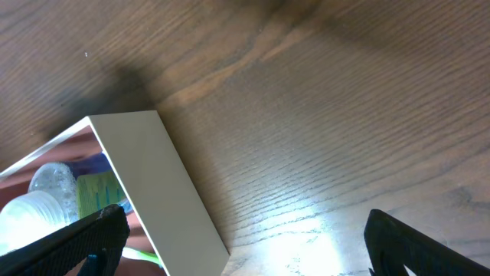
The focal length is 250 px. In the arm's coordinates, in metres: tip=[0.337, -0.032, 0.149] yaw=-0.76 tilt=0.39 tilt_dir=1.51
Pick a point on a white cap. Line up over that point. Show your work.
White cap: at (31, 215)
Going straight down, the gripper lands at: (285, 151)
Error right in the picture ~ -0.171 m
Error up in the picture ~ -0.034 m
Picture right, in the arm's axes = (cos(yaw), sin(yaw)) = (cos(-0.76), sin(-0.76)) = (0.725, -0.689)
Picture up, in the arm's axes = (-sin(yaw), cos(yaw)) = (0.689, 0.725)
Move = error right * picture right + error up * picture up = -0.171 * (0.725, -0.689) + (-0.034) * (0.689, 0.725) = (-0.147, 0.093) m
New position = tip + move = (0.337, -0.032) + (-0.147, 0.093) = (0.190, 0.061) m
Length of the move = sqrt((-0.147)**2 + 0.093**2) = 0.174 m
Lined up before the move (within 0.02 m)? 0.174 >= 0.02, so no
